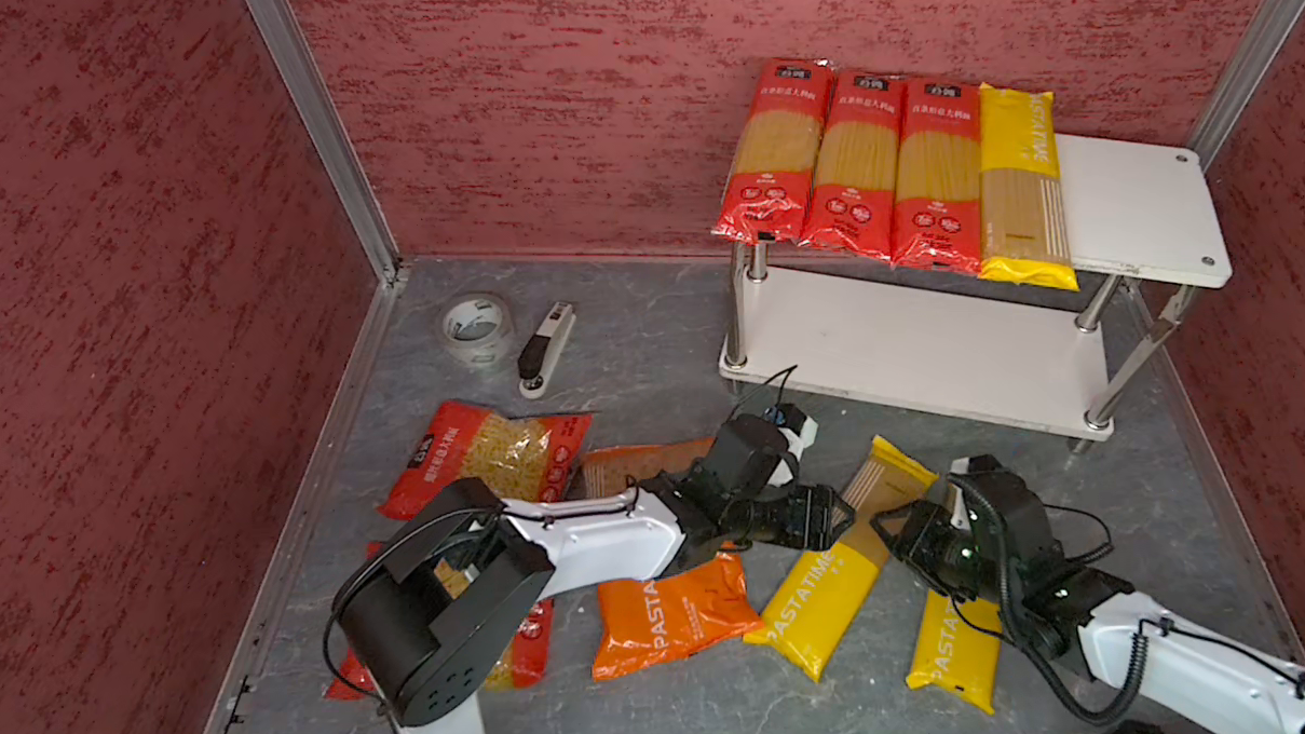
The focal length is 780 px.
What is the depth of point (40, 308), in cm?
63.7
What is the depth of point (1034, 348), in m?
1.077
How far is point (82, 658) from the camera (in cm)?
67.9
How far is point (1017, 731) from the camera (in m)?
0.811
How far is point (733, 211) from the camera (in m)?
0.765
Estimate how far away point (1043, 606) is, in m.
0.643
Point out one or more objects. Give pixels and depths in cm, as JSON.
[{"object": "yellow spaghetti bag crosswise", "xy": [1022, 221], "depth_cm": 75.7}, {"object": "clear packing tape roll", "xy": [479, 326], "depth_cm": 114.6}, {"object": "white two-tier shelf", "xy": [841, 327], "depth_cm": 107.2}, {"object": "black white stapler", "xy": [541, 353], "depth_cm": 107.7}]
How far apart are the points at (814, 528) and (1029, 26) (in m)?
0.661
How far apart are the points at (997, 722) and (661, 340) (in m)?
0.639
